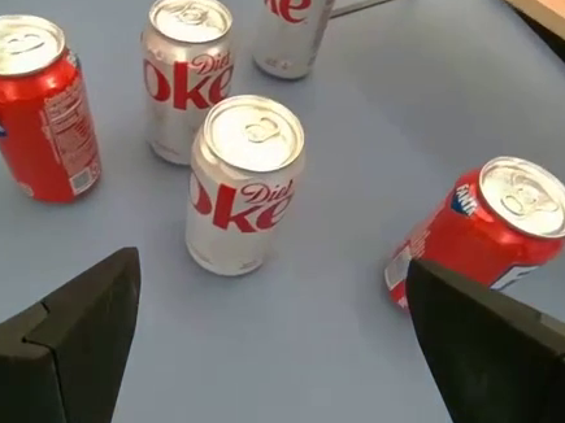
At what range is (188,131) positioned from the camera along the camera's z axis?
1.029ft

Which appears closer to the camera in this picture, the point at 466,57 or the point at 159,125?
the point at 159,125

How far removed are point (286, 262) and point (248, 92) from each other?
18.8 cm

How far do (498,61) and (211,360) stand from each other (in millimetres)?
505

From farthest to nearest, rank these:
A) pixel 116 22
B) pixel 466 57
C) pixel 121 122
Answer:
pixel 466 57 → pixel 116 22 → pixel 121 122

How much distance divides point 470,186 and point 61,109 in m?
0.240

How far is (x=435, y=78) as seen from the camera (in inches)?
19.61

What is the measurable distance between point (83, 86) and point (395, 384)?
11.12 inches

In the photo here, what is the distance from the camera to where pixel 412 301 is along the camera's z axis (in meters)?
0.106

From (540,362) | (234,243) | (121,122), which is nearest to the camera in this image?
(540,362)

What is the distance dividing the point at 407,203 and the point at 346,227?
68 mm

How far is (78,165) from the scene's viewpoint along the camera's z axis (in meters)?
0.282

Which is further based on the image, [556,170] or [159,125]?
[556,170]

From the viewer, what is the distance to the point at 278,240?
1.088ft

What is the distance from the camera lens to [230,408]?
257 millimetres

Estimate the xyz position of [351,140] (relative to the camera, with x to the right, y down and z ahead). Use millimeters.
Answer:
(65, -68, 410)

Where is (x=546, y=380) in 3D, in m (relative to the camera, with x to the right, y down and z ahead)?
(0.041, 0.027, 0.069)

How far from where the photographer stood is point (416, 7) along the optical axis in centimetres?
58.6

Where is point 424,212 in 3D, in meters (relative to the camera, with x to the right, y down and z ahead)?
(0.122, 0.000, 0.380)

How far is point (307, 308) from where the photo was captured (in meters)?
0.305

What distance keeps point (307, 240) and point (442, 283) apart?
0.799 ft

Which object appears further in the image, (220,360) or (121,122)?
(121,122)

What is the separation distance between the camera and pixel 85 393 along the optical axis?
2.71 inches
